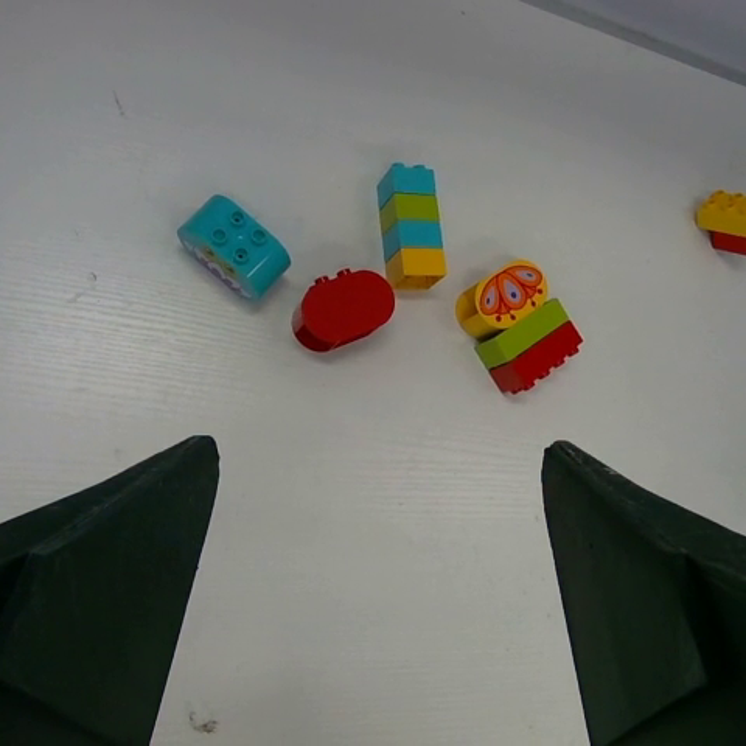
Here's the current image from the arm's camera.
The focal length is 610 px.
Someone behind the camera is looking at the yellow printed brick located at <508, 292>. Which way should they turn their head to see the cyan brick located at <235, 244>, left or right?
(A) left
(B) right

(A) left

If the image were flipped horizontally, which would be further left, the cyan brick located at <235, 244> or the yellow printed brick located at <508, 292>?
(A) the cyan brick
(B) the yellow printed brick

(B) the yellow printed brick

